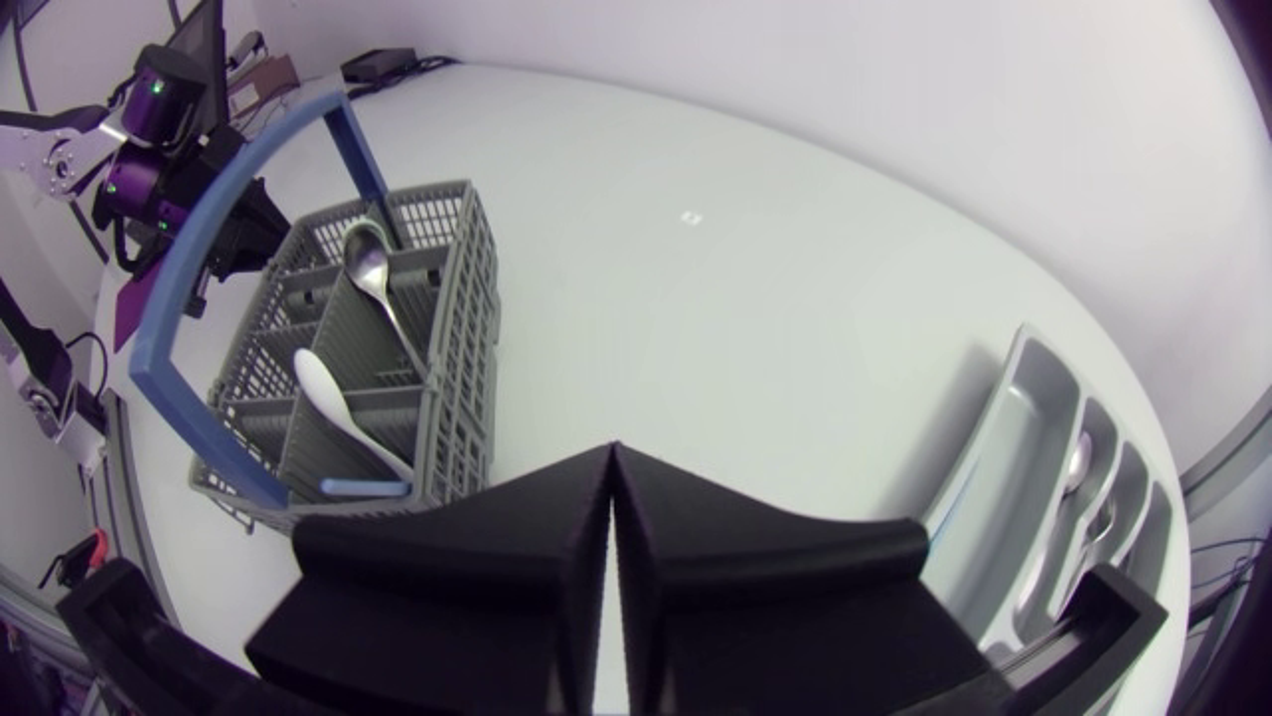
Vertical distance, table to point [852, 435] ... 0 cm
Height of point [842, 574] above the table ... 23 cm
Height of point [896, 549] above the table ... 23 cm
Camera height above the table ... 27 cm
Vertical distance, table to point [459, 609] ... 22 cm
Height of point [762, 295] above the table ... 0 cm
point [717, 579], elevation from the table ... 23 cm
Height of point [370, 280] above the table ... 11 cm
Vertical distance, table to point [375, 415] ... 9 cm
